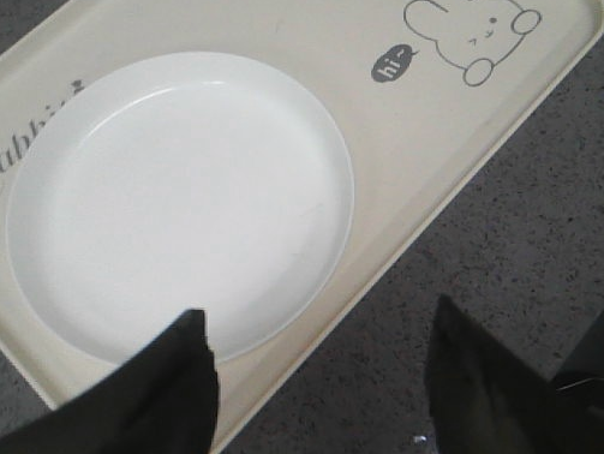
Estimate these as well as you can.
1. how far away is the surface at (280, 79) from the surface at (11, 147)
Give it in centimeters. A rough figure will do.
17 centimeters
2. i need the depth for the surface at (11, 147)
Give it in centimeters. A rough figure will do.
36 centimeters
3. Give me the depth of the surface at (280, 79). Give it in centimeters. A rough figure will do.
33 centimeters
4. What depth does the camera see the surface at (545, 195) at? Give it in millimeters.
311 millimeters
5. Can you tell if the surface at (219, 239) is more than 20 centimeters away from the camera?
yes
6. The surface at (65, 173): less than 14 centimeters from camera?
no
